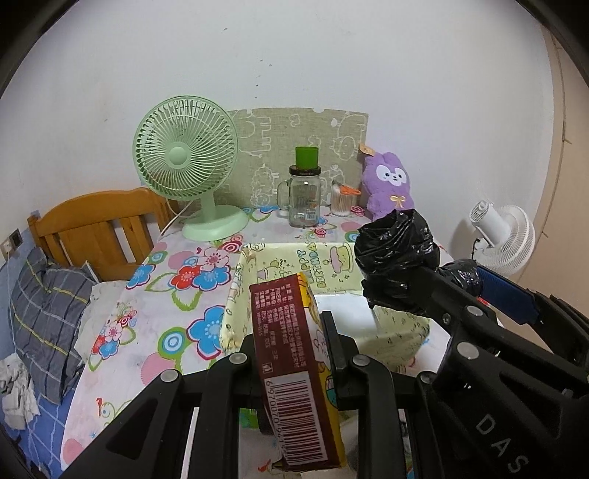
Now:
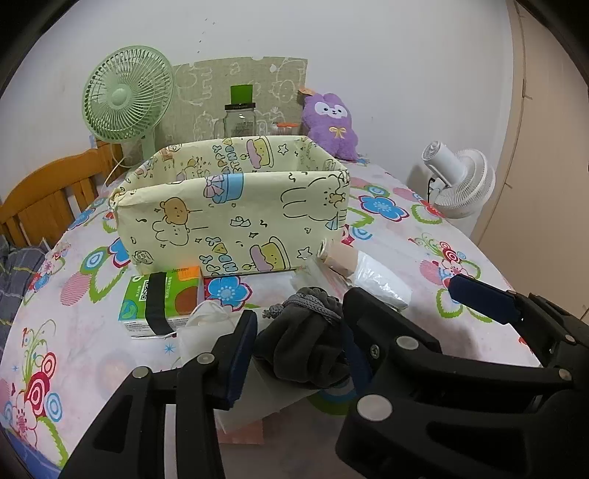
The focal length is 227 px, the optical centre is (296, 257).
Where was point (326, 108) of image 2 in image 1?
[387, 173]
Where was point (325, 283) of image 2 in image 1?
hidden
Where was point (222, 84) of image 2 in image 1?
[282, 136]
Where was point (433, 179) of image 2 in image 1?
[478, 240]
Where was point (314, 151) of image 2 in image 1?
hidden
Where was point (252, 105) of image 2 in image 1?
[318, 171]
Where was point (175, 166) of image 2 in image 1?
[257, 264]
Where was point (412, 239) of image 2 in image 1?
hidden
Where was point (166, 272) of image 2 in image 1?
hidden
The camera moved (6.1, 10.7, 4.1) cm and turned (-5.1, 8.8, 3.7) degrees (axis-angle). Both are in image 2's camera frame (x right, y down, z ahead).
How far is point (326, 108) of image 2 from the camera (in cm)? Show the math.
Same point in image 1: (387, 173)
Lens distortion: too large to triangulate
Estimated depth ≈ 49.3 cm
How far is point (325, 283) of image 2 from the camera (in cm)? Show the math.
Same point in image 1: hidden, so can't triangulate
Estimated depth ≈ 16.6 cm
